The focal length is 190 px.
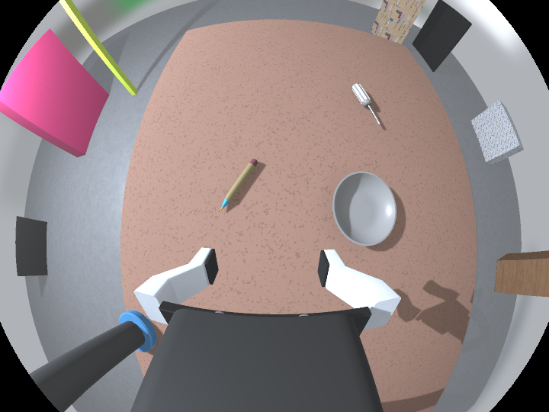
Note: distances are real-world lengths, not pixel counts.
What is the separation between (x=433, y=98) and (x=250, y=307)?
73.4 cm

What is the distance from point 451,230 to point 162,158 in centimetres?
63.8

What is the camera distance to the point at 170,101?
13.03 inches

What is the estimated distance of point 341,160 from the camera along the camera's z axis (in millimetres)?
306

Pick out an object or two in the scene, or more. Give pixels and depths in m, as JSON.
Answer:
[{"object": "screwdriver", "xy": [364, 98], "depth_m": 0.314}, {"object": "bowl", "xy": [364, 208], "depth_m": 0.287}, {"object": "marker", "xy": [239, 182], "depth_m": 0.285}]

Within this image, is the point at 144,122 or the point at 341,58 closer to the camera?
the point at 144,122

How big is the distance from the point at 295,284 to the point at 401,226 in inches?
8.61

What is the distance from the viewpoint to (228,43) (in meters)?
0.373

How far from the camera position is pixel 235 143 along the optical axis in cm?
31.0

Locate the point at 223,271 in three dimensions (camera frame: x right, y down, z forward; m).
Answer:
(-0.081, 0.103, 0.270)

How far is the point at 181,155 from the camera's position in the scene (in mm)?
305

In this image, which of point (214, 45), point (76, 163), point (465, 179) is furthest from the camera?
point (76, 163)

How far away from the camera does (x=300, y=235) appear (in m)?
0.282

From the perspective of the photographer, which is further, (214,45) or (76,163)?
(76,163)

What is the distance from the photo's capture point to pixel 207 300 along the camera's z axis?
26.1 centimetres

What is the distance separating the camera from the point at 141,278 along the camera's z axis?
263 mm

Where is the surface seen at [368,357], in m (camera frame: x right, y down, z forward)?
(0.181, 0.291, 0.239)

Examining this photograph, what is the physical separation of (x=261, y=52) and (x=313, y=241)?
46.8cm
